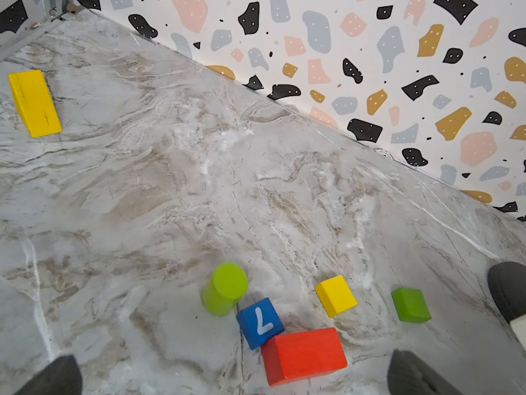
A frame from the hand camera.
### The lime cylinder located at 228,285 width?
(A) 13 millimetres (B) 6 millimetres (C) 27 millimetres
C

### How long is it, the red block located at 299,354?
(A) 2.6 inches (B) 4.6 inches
A

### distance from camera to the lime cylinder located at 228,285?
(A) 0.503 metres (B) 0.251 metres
B

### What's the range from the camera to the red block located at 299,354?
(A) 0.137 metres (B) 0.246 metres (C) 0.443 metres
B

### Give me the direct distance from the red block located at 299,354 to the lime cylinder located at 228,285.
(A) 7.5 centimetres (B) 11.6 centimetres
A

